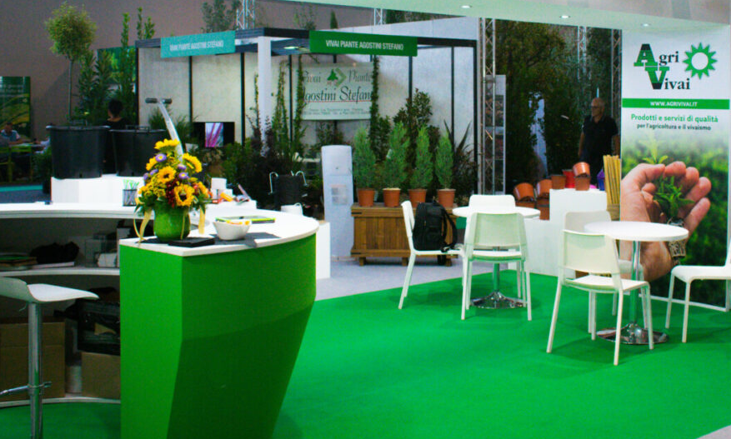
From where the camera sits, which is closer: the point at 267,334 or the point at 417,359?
the point at 267,334

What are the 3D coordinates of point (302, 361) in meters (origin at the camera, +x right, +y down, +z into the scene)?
(-0.39, 0.90, 5.83)

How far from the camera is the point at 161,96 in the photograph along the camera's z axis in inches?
567

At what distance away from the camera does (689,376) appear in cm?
542

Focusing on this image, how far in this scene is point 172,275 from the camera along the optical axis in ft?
11.5

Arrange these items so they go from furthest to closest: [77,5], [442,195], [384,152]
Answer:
1. [77,5]
2. [384,152]
3. [442,195]

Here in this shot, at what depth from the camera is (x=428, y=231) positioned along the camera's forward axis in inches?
326

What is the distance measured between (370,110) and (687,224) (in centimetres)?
585

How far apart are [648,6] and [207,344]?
4.46 m

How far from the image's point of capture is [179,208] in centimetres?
378

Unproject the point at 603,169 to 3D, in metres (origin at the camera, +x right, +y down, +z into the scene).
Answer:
(2.70, -0.57, 10.10)

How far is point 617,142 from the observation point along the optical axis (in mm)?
11680

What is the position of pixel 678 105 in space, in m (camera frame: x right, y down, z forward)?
(2.63, -0.96, 7.42)

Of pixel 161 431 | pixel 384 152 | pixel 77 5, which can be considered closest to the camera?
pixel 161 431

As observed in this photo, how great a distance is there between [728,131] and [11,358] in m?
5.44

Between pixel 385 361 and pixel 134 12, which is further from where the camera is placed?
pixel 134 12

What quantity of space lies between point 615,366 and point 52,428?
3.27 metres

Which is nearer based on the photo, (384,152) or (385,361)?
(385,361)

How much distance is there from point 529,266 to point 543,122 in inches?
198

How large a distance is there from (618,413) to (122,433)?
2503 millimetres

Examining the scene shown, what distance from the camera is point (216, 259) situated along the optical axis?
11.7 feet

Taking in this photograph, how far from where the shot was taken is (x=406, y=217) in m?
7.39

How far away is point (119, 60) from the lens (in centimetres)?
1525
